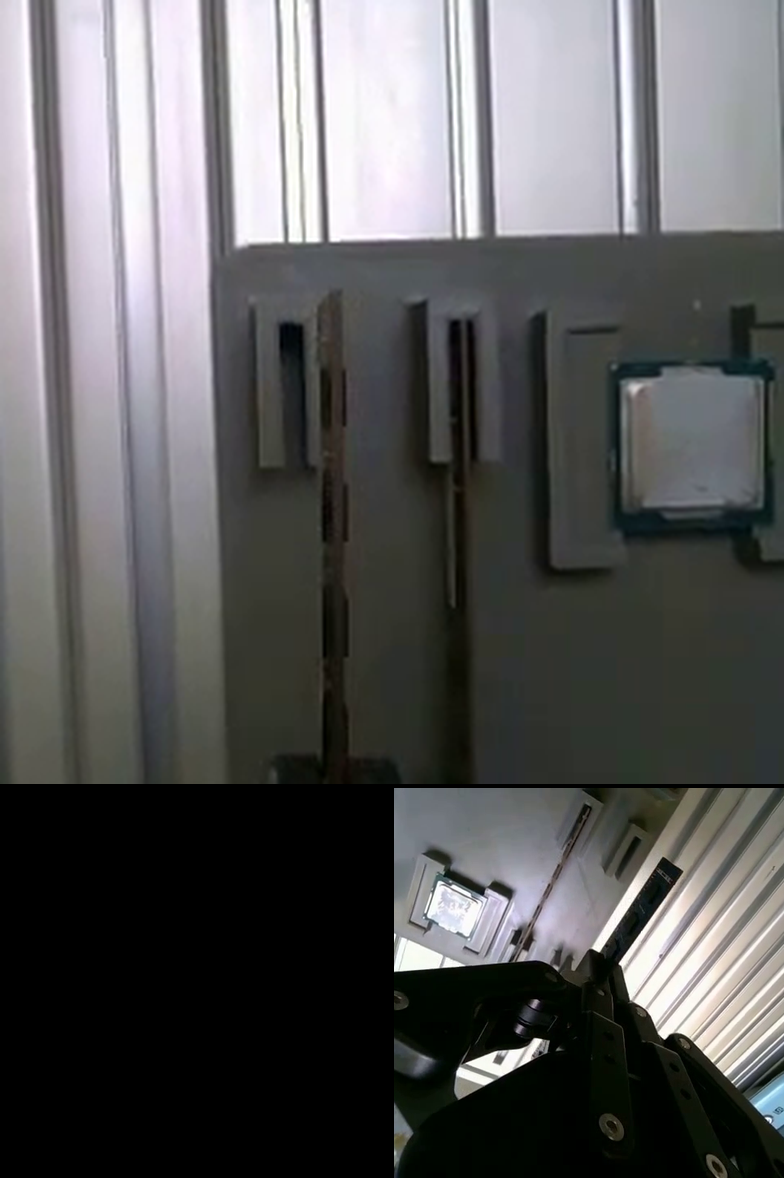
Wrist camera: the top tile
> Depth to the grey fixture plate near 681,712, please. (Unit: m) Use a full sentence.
Seen from the camera, the grey fixture plate near 681,712 lies at a depth of 0.272 m.
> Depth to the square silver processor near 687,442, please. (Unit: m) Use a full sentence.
Seen from the camera, the square silver processor near 687,442 lies at a depth of 0.260 m.
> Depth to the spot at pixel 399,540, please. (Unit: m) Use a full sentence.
Seen from the camera, the spot at pixel 399,540 lies at a depth of 0.261 m.
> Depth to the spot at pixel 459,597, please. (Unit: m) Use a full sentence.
Seen from the camera, the spot at pixel 459,597 lies at a depth of 0.259 m.
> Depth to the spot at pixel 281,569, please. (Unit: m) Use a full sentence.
Seen from the camera, the spot at pixel 281,569 lies at a depth of 0.260 m.
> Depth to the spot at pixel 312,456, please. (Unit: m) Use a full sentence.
Seen from the camera, the spot at pixel 312,456 lies at a depth of 0.257 m.
